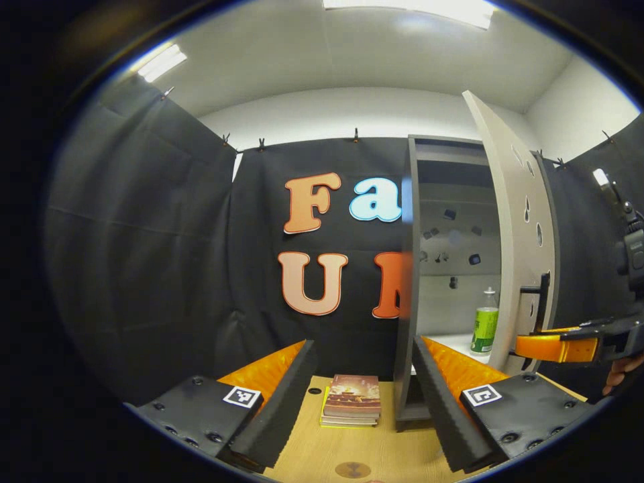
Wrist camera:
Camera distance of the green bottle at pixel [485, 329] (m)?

0.387 m.

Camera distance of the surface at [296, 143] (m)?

1.138 m.

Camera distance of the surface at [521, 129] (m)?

1.132 m.

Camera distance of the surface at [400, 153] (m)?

0.985 m.

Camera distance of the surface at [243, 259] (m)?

1.039 m.

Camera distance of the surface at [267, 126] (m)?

1.806 m.

